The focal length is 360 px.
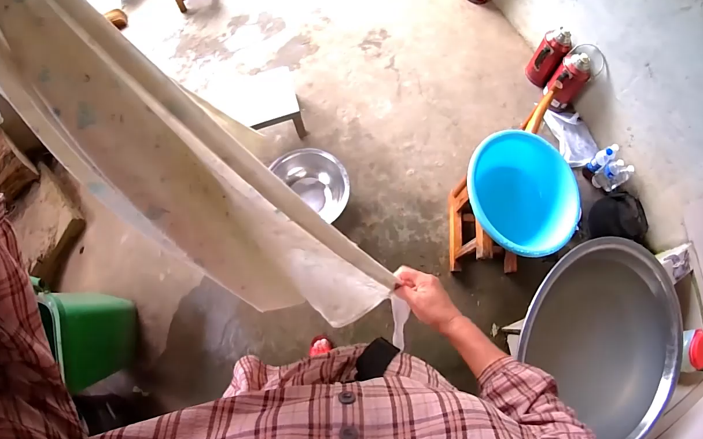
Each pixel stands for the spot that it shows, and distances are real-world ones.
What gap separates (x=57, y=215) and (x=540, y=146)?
214.7 cm

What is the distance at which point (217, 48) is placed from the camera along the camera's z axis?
5.958ft

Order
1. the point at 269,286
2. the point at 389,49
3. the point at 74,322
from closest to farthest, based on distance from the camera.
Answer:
the point at 269,286
the point at 74,322
the point at 389,49

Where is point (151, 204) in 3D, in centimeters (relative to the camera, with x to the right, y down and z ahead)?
(-18.1, -1.5, 28.6)

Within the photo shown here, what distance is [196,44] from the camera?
1.864m

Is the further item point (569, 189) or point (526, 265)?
point (526, 265)

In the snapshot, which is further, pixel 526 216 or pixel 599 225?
pixel 599 225

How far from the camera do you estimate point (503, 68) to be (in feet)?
5.647

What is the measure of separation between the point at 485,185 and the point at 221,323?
1.100 metres

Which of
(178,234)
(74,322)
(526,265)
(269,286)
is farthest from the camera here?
(526,265)

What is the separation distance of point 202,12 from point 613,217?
268.0 cm

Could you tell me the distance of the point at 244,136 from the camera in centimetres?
45.9

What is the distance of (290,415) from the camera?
0.211 meters

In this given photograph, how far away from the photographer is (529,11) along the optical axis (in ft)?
5.339

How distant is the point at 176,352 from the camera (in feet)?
4.263

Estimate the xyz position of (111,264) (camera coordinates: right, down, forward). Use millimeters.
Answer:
(-1128, 199, 1393)

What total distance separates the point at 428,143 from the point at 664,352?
1283mm

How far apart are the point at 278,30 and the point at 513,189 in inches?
62.20

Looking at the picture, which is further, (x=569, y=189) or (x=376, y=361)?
(x=569, y=189)

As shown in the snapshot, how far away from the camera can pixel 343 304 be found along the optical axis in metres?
0.723

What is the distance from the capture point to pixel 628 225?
1.179m

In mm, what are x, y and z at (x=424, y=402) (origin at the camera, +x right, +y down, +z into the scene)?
(54, 133, 233)

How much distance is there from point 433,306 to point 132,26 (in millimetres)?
2904
